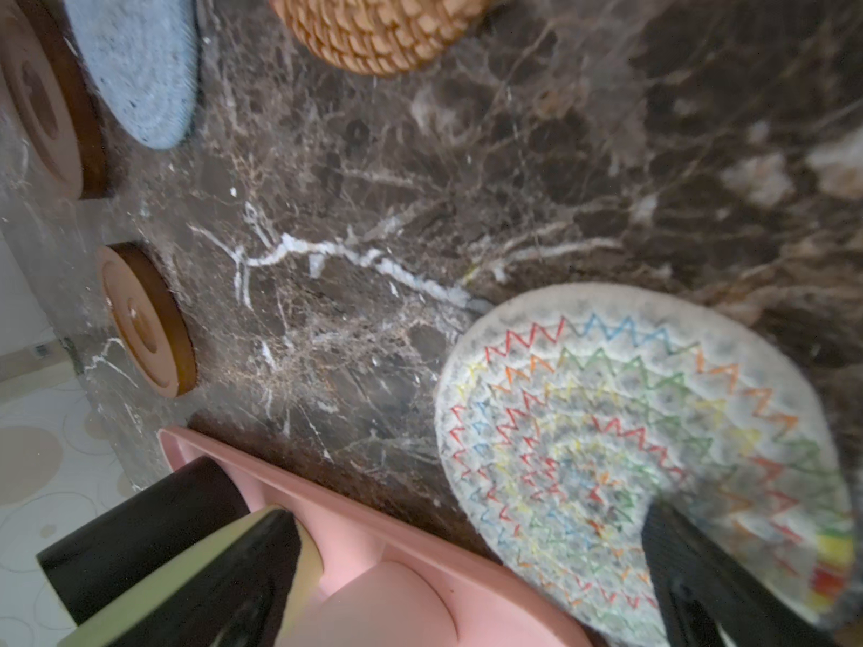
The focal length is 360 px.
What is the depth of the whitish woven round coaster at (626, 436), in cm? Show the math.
Real size ≈ 10.4 cm
Edges: (454, 492), (829, 429)
Apparent size = √((829 - 454)² + (492 - 429)²) = 380 px
Depth = focal length · real size / apparent size = 360 · 10.4 / 380 = 9.9 cm
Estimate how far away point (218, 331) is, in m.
0.216
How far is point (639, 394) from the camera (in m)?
0.086
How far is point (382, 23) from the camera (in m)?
0.092
